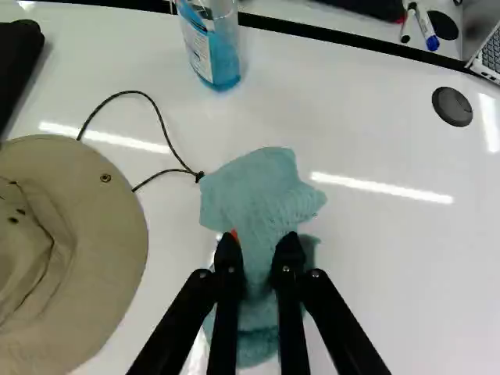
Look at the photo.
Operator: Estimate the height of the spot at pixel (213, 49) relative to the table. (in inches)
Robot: It's 2.9 inches up.
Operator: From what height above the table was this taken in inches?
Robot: The camera is at 10.7 inches.
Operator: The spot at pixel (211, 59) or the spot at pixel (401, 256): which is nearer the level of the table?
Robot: The spot at pixel (401, 256) is lower.
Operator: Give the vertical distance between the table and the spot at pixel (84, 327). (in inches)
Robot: It's 0.6 inches up.
